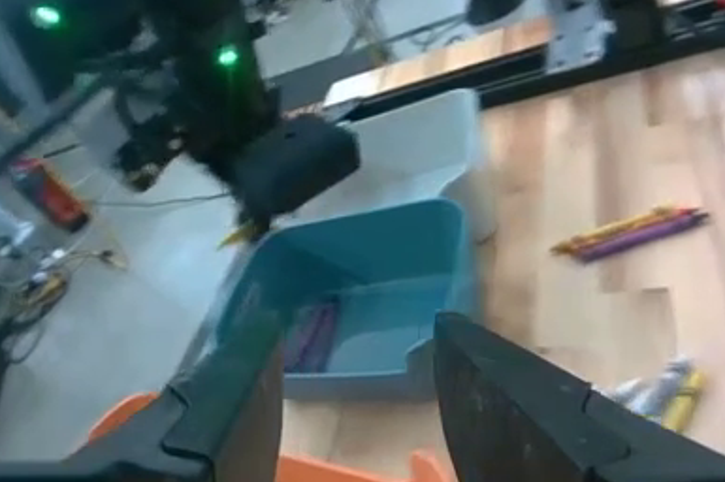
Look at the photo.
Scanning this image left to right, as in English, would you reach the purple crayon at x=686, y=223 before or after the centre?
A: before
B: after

B

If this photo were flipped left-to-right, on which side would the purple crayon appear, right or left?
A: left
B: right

A

